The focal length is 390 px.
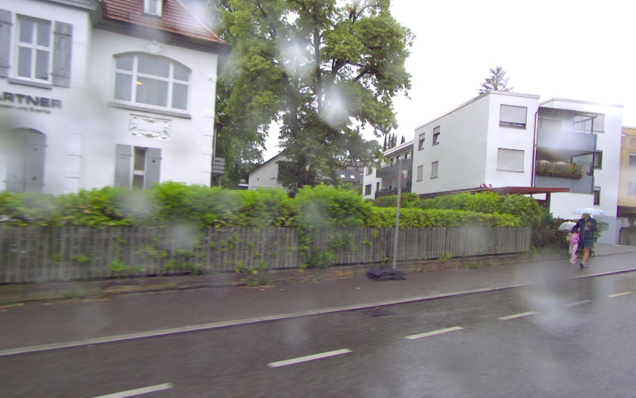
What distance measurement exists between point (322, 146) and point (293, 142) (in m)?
1.81

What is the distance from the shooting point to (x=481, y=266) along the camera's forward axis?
11.3 metres

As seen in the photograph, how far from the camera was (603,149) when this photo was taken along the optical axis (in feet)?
106

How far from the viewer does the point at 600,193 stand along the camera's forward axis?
105ft

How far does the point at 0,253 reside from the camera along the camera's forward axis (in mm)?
5424

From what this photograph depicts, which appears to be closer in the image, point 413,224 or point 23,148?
point 413,224

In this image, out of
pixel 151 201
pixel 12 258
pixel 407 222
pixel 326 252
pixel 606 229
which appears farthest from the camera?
pixel 606 229

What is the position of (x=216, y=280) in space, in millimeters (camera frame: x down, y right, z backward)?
(1440, -1878, -7064)

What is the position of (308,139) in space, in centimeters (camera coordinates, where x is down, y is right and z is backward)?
(-345, -60, -2388)

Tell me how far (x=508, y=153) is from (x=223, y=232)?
24.3m

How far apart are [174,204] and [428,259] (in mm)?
6670

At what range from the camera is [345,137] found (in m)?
27.2

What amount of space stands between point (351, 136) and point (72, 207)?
75.6 ft

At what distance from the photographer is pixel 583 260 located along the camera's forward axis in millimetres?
12885

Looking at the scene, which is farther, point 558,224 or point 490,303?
point 558,224

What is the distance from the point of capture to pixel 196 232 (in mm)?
6957

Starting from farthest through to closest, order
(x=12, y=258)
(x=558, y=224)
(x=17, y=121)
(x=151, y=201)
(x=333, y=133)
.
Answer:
(x=333, y=133), (x=558, y=224), (x=17, y=121), (x=151, y=201), (x=12, y=258)

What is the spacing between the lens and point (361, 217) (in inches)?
370

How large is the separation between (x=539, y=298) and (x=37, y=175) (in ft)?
56.7

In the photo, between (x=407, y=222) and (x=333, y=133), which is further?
(x=333, y=133)

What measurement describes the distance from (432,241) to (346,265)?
3.09 m

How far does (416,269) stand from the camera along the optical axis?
9861mm

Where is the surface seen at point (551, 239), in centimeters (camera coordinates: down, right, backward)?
(167, 991, -1703)
